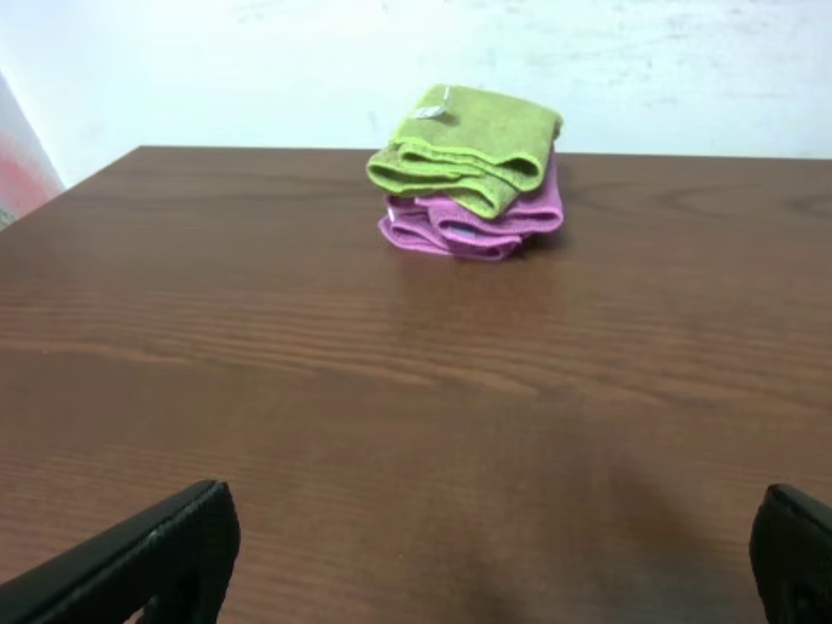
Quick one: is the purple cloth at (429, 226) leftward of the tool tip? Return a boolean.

true

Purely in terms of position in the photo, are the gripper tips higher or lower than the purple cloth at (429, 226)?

lower

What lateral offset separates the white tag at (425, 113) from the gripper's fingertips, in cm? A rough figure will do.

5 to the left

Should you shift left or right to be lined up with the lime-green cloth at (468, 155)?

left

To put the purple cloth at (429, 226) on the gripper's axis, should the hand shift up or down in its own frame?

down

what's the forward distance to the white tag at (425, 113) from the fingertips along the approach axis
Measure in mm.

384

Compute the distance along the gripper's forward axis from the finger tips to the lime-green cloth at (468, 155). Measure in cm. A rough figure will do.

33

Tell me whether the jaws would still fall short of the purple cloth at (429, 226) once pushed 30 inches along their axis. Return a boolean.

false

